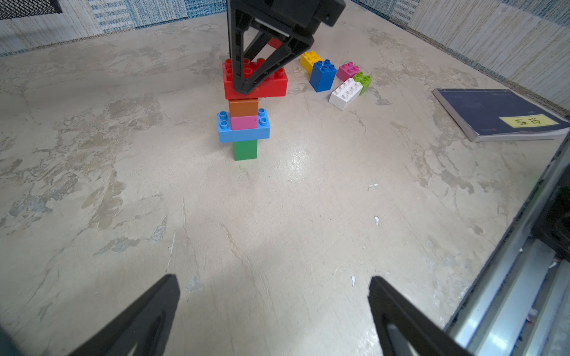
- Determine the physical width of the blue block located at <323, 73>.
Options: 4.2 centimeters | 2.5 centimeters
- 4.2 centimeters
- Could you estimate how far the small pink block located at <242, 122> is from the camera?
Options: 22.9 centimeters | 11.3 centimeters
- 22.9 centimeters
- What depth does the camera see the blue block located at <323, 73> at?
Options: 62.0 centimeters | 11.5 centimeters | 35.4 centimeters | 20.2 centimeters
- 35.4 centimeters
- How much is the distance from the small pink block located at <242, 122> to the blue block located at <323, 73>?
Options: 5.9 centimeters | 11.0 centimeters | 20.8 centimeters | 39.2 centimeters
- 20.8 centimeters
